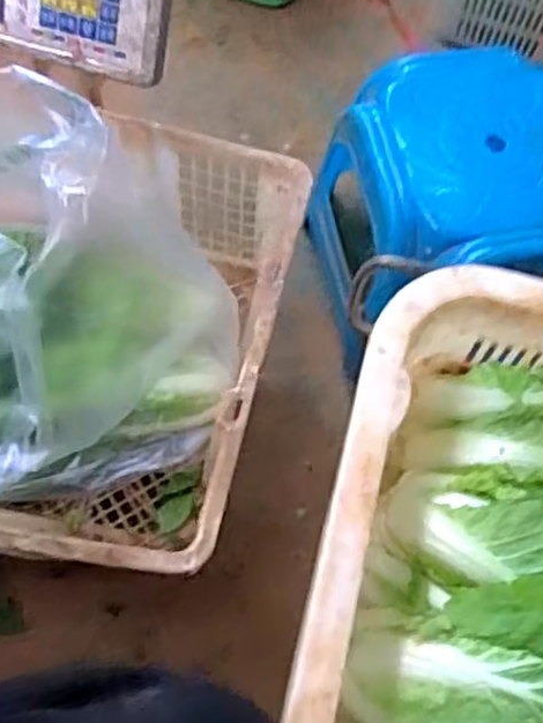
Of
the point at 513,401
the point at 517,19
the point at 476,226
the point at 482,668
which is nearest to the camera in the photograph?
the point at 482,668

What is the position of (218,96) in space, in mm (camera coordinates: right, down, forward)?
(-71, -382, 1062)

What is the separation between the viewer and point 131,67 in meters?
0.613

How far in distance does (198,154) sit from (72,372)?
0.216 metres

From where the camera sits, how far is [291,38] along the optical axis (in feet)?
3.460

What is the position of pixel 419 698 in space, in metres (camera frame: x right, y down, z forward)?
(0.089, 0.197, 0.442)

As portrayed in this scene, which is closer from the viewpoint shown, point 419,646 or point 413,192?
point 419,646

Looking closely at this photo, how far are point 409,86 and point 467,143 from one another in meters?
0.085

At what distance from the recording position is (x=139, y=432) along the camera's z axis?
65.2 centimetres

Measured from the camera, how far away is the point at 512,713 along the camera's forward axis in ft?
1.378

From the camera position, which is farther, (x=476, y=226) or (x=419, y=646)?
(x=476, y=226)

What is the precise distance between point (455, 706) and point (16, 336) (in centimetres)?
36.5

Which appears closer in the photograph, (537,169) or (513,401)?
(513,401)

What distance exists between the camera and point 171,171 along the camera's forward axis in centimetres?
66.2

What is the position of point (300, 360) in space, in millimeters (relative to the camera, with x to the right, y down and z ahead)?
(36, -3, 827)

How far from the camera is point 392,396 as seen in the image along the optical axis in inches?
17.39

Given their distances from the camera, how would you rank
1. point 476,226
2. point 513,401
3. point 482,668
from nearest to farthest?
point 482,668, point 513,401, point 476,226

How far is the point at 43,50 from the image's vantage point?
63.1cm

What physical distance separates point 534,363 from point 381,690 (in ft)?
0.812

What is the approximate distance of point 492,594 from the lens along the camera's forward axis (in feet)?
1.479

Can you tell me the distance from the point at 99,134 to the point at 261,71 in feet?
2.130

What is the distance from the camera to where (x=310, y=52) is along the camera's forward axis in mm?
1054

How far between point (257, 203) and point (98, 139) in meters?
0.234
